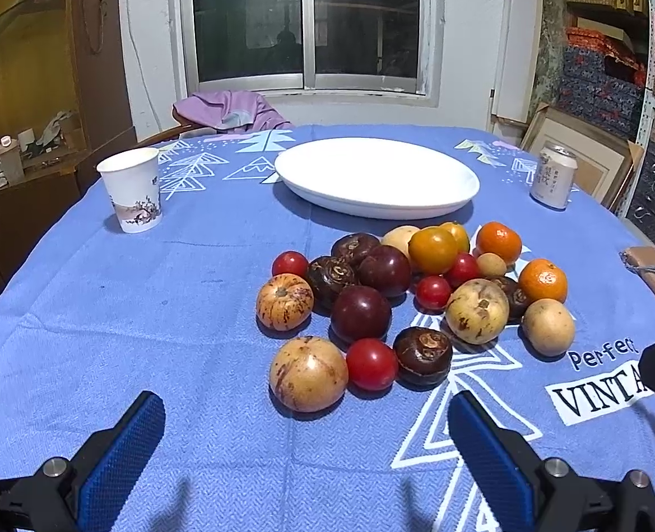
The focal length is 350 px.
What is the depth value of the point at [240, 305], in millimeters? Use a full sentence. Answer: In this image, the depth of the point at [240, 305] is roughly 253mm.
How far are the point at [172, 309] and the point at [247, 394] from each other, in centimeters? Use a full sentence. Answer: The Euclidean distance from the point at [172, 309] to the point at [247, 394] measures 10.2cm.
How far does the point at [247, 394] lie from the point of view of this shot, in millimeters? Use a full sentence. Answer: Measured from the camera, the point at [247, 394] is 189mm away.
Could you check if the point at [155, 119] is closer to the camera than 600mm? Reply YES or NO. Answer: NO
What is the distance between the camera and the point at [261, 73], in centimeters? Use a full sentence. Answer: Seen from the camera, the point at [261, 73] lies at a depth of 140.9cm.
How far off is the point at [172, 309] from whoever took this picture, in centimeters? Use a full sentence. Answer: The distance between the lens and the point at [172, 309] is 24.6cm.
